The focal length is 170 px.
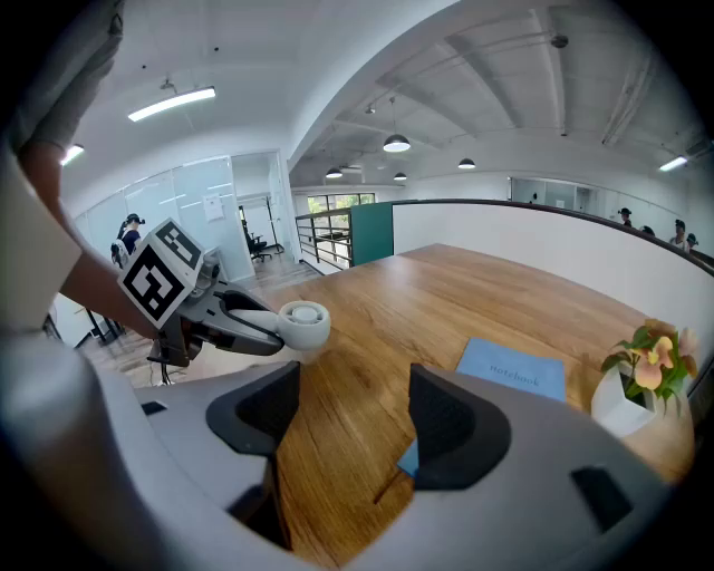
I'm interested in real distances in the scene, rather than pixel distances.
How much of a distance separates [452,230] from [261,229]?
5059mm

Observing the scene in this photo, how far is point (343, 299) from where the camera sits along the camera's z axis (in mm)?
394

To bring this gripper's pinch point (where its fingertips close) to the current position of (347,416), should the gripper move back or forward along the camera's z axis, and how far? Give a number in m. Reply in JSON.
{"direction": "forward", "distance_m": 0.052}

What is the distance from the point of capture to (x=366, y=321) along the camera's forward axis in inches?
12.31

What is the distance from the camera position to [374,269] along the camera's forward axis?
560 millimetres

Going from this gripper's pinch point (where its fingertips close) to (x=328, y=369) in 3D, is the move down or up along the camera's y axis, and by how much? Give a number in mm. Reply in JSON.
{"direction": "down", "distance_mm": 72}

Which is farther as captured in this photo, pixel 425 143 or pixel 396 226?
pixel 425 143

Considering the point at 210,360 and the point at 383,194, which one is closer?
the point at 210,360

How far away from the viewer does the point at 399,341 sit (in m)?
0.259

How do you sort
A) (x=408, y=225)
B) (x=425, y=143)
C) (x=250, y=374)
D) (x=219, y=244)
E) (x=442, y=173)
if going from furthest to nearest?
(x=442, y=173) → (x=425, y=143) → (x=219, y=244) → (x=408, y=225) → (x=250, y=374)

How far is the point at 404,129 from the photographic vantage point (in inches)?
154.78

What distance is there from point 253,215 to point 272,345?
5279 mm

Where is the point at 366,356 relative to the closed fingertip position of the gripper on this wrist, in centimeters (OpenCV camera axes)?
(1.9, 6.0, 13.3)

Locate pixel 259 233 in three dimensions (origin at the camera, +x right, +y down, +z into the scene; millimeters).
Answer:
(-2876, -1376, 4399)

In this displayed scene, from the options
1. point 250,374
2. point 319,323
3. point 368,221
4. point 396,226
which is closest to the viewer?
point 250,374

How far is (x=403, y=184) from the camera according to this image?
633.1 centimetres

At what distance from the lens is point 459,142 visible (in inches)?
163.05

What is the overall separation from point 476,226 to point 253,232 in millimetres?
5217

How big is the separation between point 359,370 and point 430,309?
0.642ft

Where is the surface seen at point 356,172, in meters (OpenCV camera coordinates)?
(-0.063, -3.620, 5.046)

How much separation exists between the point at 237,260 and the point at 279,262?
109.0cm

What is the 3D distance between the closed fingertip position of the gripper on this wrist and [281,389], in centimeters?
4.8

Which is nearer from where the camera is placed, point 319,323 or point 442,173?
point 319,323

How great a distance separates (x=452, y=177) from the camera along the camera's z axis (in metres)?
4.906

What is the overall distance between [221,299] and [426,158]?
7.517 meters

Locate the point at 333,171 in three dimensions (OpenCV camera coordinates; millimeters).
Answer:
(-783, -3400, 4652)

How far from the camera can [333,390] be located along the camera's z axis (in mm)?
190
